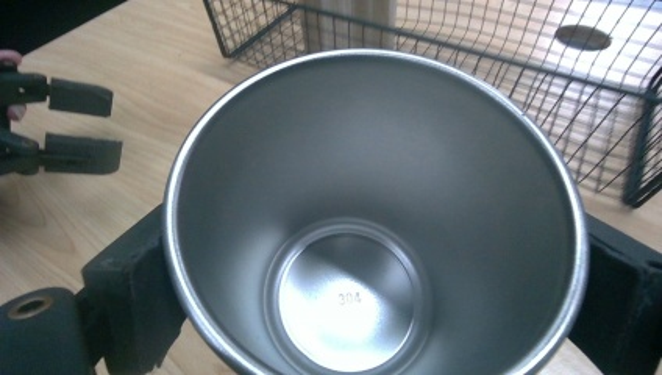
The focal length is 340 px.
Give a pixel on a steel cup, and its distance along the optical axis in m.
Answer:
[375, 217], 0.112 m

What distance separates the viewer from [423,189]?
97mm

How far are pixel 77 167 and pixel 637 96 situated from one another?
0.32m

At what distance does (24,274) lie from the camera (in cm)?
22.8

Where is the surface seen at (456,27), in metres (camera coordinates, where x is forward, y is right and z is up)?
(0.371, 0.139, 0.175)

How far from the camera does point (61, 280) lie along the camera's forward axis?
223 millimetres

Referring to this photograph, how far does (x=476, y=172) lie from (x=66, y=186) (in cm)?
31.4

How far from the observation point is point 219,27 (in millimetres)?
329

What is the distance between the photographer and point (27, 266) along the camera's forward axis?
231 millimetres

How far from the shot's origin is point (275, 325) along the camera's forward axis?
9.6 centimetres

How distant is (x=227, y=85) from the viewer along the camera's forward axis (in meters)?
0.34

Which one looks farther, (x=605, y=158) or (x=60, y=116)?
(x=60, y=116)

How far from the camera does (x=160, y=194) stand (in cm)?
26.1

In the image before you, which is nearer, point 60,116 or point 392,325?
point 392,325

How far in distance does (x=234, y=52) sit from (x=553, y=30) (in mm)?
334

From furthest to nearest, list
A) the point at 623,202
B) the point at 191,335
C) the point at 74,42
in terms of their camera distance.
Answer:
the point at 74,42 → the point at 623,202 → the point at 191,335

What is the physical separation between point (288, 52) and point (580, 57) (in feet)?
0.94

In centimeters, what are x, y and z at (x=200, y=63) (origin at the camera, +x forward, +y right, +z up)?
(36.6, -14.0, 13.4)
